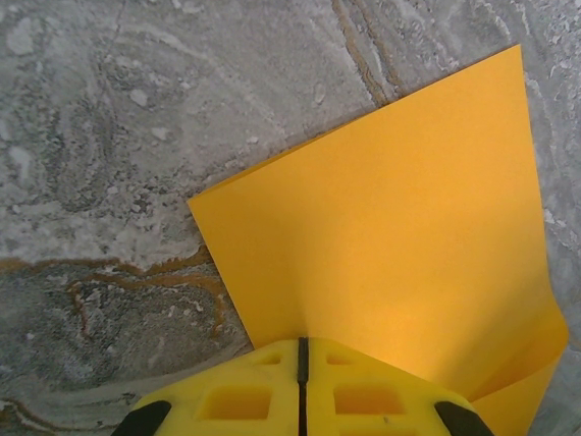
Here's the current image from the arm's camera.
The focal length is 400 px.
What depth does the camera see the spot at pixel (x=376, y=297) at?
9.9 cm
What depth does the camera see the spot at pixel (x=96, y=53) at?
6.5 cm
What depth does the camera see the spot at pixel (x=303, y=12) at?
7.8 cm
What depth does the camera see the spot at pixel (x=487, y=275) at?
11.6 cm
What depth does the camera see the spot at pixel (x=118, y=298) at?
7.5 cm
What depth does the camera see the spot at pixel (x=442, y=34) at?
9.3 cm
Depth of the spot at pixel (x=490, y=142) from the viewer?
10.6 cm
